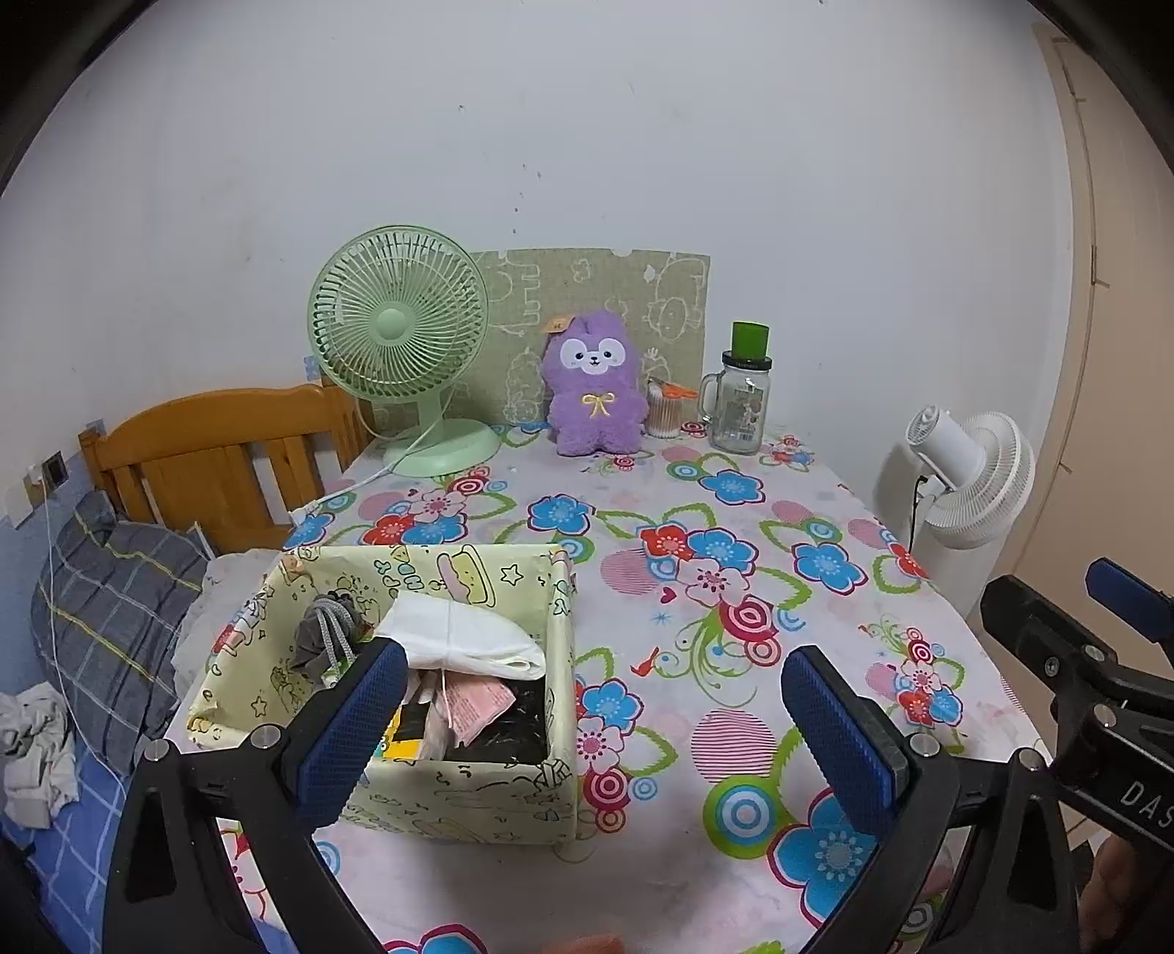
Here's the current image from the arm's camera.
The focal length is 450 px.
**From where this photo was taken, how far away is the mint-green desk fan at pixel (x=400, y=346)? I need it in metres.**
0.450m.

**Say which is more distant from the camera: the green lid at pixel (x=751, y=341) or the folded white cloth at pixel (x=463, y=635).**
The green lid.

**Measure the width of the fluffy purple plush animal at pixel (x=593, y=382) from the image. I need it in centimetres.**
12.6cm.

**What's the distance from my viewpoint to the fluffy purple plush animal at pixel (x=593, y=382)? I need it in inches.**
23.7in.

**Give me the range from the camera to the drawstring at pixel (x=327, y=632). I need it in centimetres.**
22.3cm.

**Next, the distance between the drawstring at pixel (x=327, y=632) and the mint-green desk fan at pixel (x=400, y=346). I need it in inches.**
13.7in.

